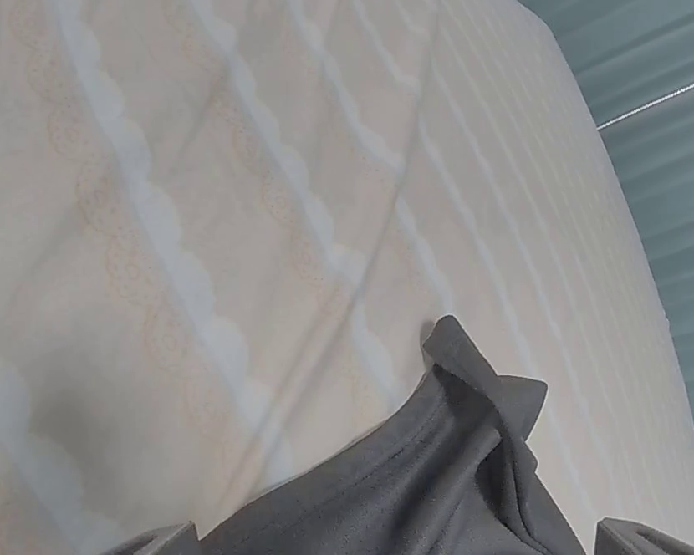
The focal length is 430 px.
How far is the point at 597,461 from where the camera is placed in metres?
0.377

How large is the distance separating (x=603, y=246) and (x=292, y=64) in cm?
60.9

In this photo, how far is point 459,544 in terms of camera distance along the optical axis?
207mm

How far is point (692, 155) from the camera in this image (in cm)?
109.2

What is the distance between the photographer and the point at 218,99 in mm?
196

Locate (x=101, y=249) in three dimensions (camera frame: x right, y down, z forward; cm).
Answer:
(-8.5, -1.1, 14.2)

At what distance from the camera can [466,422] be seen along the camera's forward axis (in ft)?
0.702

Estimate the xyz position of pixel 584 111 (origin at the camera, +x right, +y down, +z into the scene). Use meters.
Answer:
(0.576, -0.426, 0.953)

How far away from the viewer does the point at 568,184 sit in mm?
587

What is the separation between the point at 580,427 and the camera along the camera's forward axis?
1.192 feet

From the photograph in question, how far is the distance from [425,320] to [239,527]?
15.4cm

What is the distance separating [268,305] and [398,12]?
1.033ft

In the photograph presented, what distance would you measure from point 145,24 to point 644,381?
0.790m

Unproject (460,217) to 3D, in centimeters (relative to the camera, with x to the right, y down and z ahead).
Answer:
(8.3, -4.5, 31.4)

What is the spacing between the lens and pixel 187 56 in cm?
19.1

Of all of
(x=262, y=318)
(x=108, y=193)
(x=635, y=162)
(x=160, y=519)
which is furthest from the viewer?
(x=635, y=162)

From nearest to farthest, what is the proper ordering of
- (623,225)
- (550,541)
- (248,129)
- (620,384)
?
1. (248,129)
2. (550,541)
3. (620,384)
4. (623,225)

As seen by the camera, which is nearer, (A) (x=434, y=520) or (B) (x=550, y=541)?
(A) (x=434, y=520)

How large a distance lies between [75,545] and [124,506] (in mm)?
20

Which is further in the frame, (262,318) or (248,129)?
(248,129)

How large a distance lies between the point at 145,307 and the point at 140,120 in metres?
0.077

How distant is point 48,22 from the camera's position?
148 millimetres

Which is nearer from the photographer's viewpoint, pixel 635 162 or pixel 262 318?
pixel 262 318
